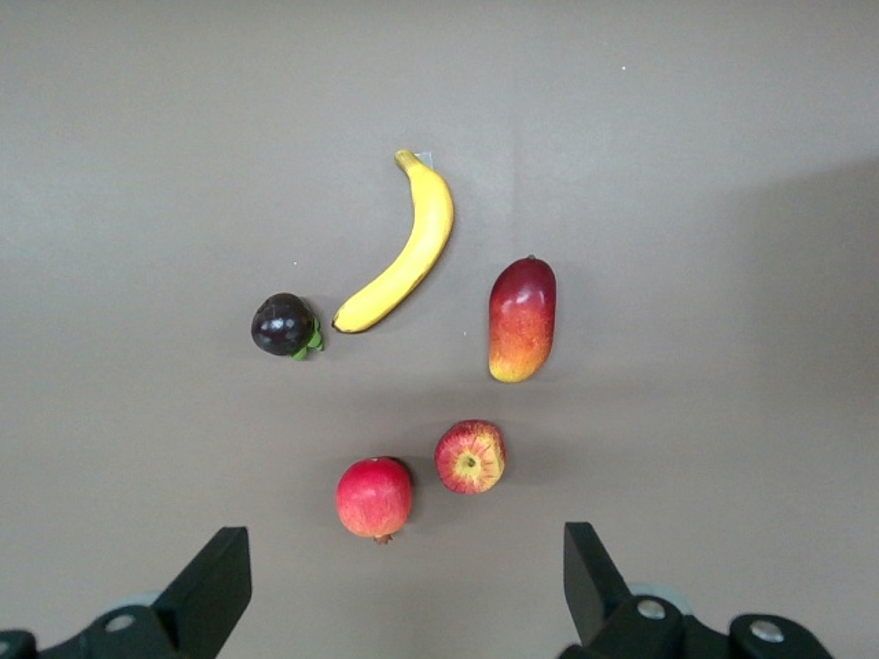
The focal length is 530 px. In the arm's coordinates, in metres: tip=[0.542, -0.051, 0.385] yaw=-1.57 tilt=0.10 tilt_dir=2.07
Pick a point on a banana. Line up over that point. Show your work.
Banana: at (389, 288)
Going straight down, the gripper lands at: (469, 343)
Gap right in the picture ≈ -0.075 m
Gap up in the picture ≈ 0.059 m
Picture right, in the arm's axes = (cos(yaw), sin(yaw)) = (cos(-1.57), sin(-1.57)) = (0.001, -1.000)
Picture up, in the arm's axes = (-sin(yaw), cos(yaw)) = (1.000, 0.001)
Move = gap right × picture right + gap up × picture up = -0.075 × (0.001, -1.000) + 0.059 × (1.000, 0.001) = (0.059, 0.075) m
New position = tip + move = (0.542, -0.051) + (0.059, 0.075) = (0.601, 0.024) m
Distance to move = √(0.059² + 0.075²) = 0.095 m
Lined up already (within 0.02 m)? 0.095 ≥ 0.02, so no
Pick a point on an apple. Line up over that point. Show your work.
Apple: at (471, 452)
Going straight down, the gripper lands at: (469, 343)
Gap right in the picture ≈ 0.004 m
Gap up in the picture ≈ -0.095 m
Picture right, in the arm's axes = (cos(yaw), sin(yaw)) = (cos(-1.57), sin(-1.57)) = (0.001, -1.000)
Picture up, in the arm's axes = (-sin(yaw), cos(yaw)) = (1.000, 0.001)
Move = gap right × picture right + gap up × picture up = 0.004 × (0.001, -1.000) + (-0.095) × (1.000, 0.001) = (-0.095, -0.004) m
New position = tip + move = (0.542, -0.051) + (-0.095, -0.004) = (0.447, -0.055) m
Distance to move = √((-0.095)² + (-0.004)²) = 0.095 m
Lined up already (within 0.02 m)? 0.095 ≥ 0.02, so no
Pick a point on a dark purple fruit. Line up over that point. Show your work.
Dark purple fruit: at (284, 328)
Going straight down, the gripper lands at: (469, 343)
Gap right in the picture ≈ -0.174 m
Gap up in the picture ≈ 0.023 m
Picture right, in the arm's axes = (cos(yaw), sin(yaw)) = (cos(-1.57), sin(-1.57)) = (0.001, -1.000)
Picture up, in the arm's axes = (-sin(yaw), cos(yaw)) = (1.000, 0.001)
Move = gap right × picture right + gap up × picture up = -0.174 × (0.001, -1.000) + 0.023 × (1.000, 0.001) = (0.023, 0.174) m
New position = tip + move = (0.542, -0.051) + (0.023, 0.174) = (0.565, 0.123) m
Distance to move = √(0.023² + 0.174²) = 0.176 m
Lined up already (within 0.02 m)? 0.176 ≥ 0.02, so no
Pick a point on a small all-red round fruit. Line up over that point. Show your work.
Small all-red round fruit: at (374, 493)
Going straight down, the gripper lands at: (469, 343)
Gap right in the picture ≈ -0.090 m
Gap up in the picture ≈ -0.137 m
Picture right, in the arm's axes = (cos(yaw), sin(yaw)) = (cos(-1.57), sin(-1.57)) = (0.001, -1.000)
Picture up, in the arm's axes = (-sin(yaw), cos(yaw)) = (1.000, 0.001)
Move = gap right × picture right + gap up × picture up = -0.090 × (0.001, -1.000) + (-0.137) × (1.000, 0.001) = (-0.137, 0.090) m
New position = tip + move = (0.542, -0.051) + (-0.137, 0.090) = (0.405, 0.039) m
Distance to move = √((-0.137)² + 0.090²) = 0.164 m
Lined up already (within 0.02 m)? 0.164 ≥ 0.02, so no
